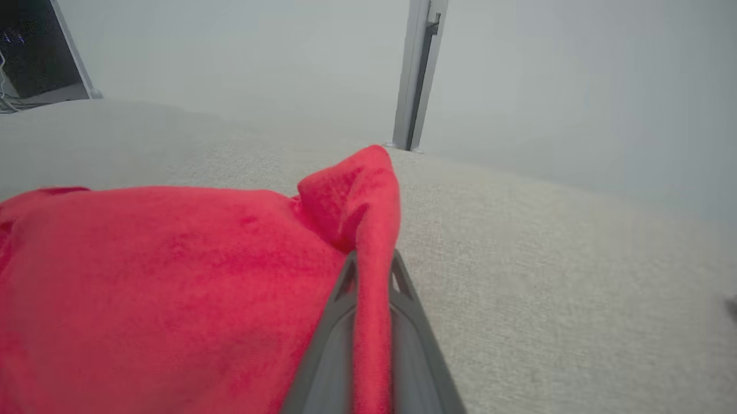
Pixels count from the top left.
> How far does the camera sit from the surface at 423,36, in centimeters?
About 55.5 cm
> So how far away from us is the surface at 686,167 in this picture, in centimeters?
About 53.9 cm
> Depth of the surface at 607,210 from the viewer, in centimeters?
About 25.8 cm
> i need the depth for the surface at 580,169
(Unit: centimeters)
About 60.6 cm
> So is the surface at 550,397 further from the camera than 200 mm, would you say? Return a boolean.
False
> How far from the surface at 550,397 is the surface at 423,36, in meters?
About 0.625 m
